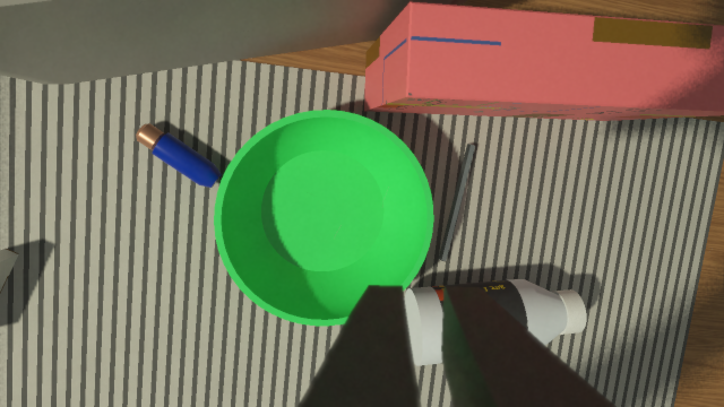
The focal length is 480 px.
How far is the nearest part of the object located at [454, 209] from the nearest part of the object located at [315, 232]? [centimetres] 3.5 cm
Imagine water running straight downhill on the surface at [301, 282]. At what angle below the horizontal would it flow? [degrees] 48°
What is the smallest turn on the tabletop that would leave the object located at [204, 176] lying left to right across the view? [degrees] 36°
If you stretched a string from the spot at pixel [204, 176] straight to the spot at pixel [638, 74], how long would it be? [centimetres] 24.2 cm
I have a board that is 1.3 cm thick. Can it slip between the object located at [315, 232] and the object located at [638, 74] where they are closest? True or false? false
